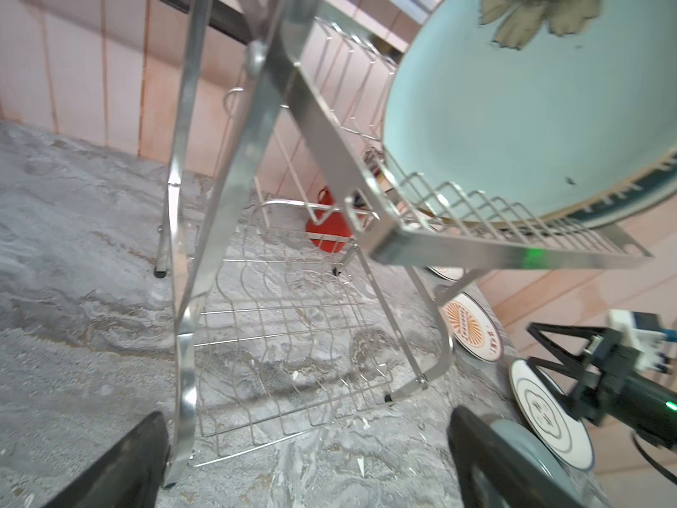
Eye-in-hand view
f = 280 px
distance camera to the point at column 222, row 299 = 0.393 metres
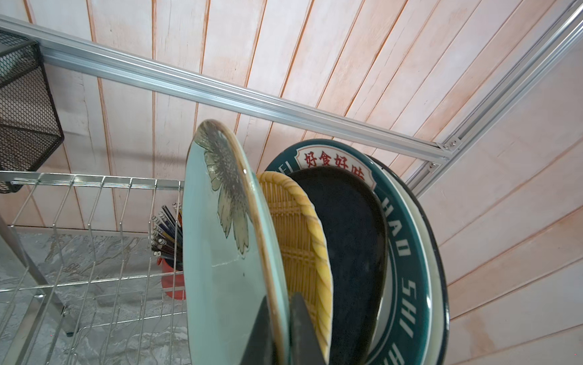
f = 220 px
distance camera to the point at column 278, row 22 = 0.334 metres
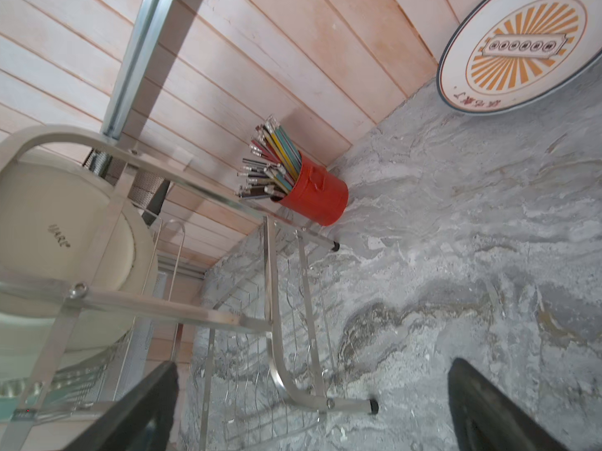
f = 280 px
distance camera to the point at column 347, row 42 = 0.431 metres
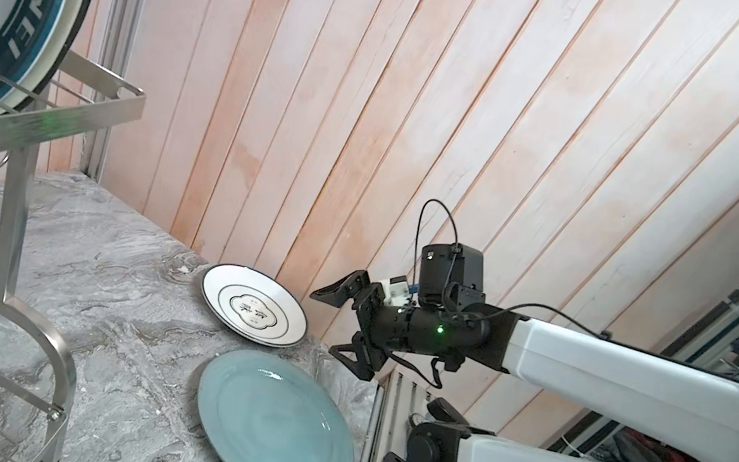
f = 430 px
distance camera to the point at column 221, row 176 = 0.803 metres
